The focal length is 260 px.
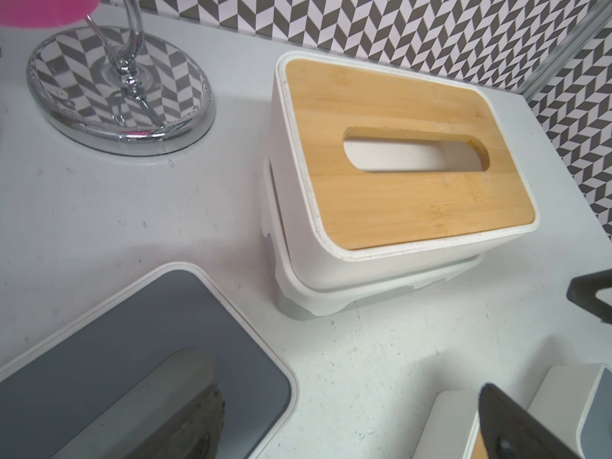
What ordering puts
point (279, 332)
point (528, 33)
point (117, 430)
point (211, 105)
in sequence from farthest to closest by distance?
point (528, 33) > point (211, 105) > point (279, 332) > point (117, 430)

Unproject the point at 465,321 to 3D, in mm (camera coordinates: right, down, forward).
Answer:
(194, 105, 287)

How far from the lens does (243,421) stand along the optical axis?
0.525 ft

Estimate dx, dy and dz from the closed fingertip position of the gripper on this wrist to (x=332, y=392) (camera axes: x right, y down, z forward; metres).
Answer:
(0.013, 0.083, 0.132)

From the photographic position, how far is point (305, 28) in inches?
17.10

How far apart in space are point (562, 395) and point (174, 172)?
1.553ft

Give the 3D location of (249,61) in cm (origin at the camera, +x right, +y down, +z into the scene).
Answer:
(-7.9, -23.1, 40.4)

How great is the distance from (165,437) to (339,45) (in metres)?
0.537

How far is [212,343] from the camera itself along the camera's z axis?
17.7 centimetres

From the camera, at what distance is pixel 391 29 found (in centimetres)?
45.4

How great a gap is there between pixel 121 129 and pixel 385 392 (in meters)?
0.343

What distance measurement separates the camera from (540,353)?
293 millimetres

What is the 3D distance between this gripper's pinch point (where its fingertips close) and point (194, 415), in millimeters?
47

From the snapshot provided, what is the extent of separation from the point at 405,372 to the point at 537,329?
224 mm

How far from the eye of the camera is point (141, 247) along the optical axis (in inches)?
9.62

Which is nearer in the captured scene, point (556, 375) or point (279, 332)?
point (279, 332)

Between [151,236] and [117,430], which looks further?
[151,236]

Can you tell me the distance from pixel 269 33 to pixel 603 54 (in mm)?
699

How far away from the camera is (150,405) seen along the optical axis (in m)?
0.158

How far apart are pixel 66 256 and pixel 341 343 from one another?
24.1cm

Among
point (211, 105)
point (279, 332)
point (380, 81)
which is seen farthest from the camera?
point (211, 105)

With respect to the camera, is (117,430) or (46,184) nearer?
(117,430)

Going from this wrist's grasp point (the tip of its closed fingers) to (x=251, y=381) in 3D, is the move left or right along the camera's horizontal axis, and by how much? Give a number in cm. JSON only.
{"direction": "left", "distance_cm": 4.7}

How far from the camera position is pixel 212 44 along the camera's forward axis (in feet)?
1.300

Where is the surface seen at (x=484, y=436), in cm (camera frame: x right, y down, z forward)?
(5.9, 6.4, 7.5)

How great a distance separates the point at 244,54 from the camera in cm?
40.7

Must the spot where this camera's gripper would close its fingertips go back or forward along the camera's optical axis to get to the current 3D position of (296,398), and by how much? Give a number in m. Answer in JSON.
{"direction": "forward", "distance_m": 0.077}
